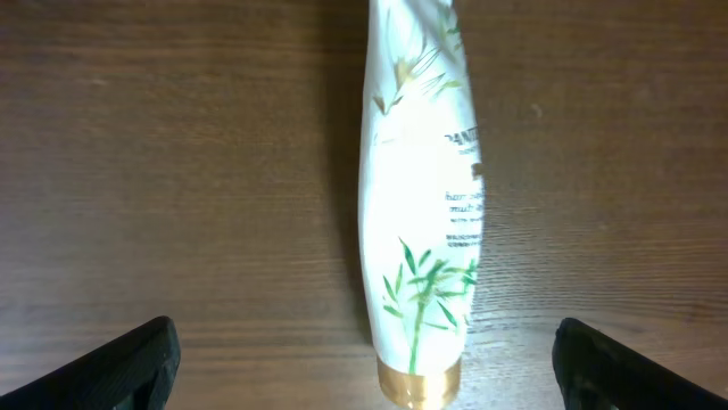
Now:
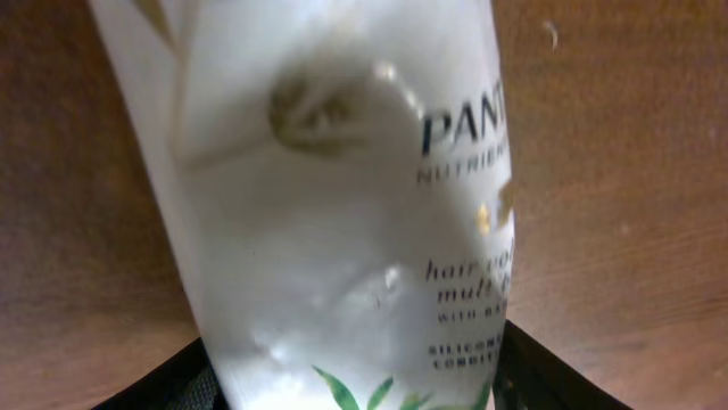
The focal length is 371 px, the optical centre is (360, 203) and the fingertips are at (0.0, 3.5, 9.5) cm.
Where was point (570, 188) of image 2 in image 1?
[557, 193]
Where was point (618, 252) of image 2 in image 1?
[600, 243]
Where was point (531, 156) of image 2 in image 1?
[529, 171]
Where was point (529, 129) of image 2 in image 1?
[527, 156]
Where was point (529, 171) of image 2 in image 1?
[528, 179]
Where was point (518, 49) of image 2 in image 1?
[519, 117]
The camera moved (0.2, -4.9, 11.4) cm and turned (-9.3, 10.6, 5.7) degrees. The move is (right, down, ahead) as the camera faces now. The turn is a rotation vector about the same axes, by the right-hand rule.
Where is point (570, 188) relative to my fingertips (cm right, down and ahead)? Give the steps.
Match in image 1: (557, 193)
Lens distortion: small
Corrected for the turn = (557, 193) rotated by (9.3, -10.6, -5.7) degrees = (474, 120)
Shift in x = 474 − 570 = -96 px
Pixels from centre = 474 − 360 = 114 px
Depth = (focal length × move right − pixels from centre × move ahead) / shift = (371 × 0.2 − 114 × 11.4) / (-96) = (74.2 − 1299.6) / (-96) = -1225.4 / (-96) = 12.8 cm
Right of the camera = (x − centre x) × depth / focal length = (570 − 360) × 12.8 / 371 = 7.2 cm
Down from the camera = (y − centre y) × depth / focal length = (188 − 203) × 12.8 / 371 = -0.5 cm
From the fingertips = (right, down, depth) − fingertips = (7.2, -0.5, 12.8) − (0.0, 3.5, 9.5) = (7.2, -4.0, 3.3) cm
Would closing now pinch that exact spot? no
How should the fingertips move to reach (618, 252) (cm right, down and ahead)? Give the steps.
Match in image 1: (600, 243)
Lens distortion: small
Corrected for the turn = (600, 243) rotated by (9.3, -10.6, -5.7) degrees = (512, 163)
Shift in x = 512 − 618 = -106 px
Pixels from centre = 512 − 360 = 152 px
Depth = (focal length × move right − pixels from centre × move ahead) / shift = (371 × 0.2 − 152 × 11.4) / (-106) = (74.2 − 1732.8) / (-106) = -1658.6 / (-106) = 15.6 cm
Right of the camera ≈ 11.0 cm
Down from the camera ≈ 2.1 cm
From the fingertips = (right, down, depth) − fingertips = (11.0, 2.1, 15.6) − (0.0, 3.5, 9.5) = (11.0, -1.4, 6.1) cm
Would closing now pinch that exact spot? no
